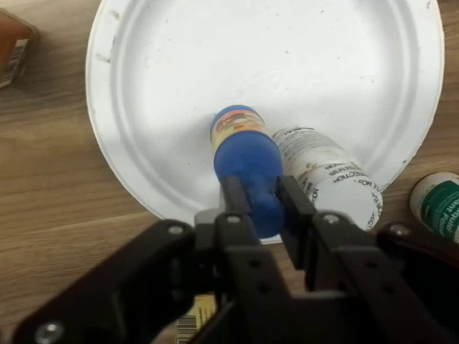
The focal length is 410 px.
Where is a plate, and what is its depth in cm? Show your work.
Pixel: (273, 29)
Endpoints: (85, 84), (442, 84)
Size in pixels = 442 − 85 = 357 px
Physical size ≈ 21.7 cm
Depth = focal length × physical size ÷ size in pixels = 410 × 21.7 ÷ 357 = 24.9 cm
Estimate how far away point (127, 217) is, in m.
0.29
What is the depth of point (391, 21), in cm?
24.7
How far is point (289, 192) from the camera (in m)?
0.15
